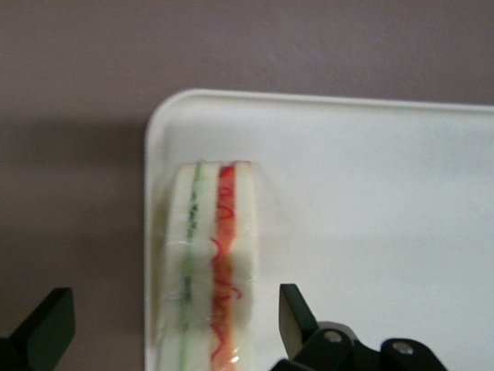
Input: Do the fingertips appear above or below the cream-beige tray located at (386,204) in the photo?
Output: Below.
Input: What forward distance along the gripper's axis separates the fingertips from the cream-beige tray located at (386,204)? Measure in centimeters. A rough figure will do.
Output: About 9 centimeters.
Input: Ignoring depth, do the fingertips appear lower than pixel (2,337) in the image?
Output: No.
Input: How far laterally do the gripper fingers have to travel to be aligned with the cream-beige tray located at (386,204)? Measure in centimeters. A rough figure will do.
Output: 13 centimeters right.
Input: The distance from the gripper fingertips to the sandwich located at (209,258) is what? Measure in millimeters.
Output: About 20 millimeters.
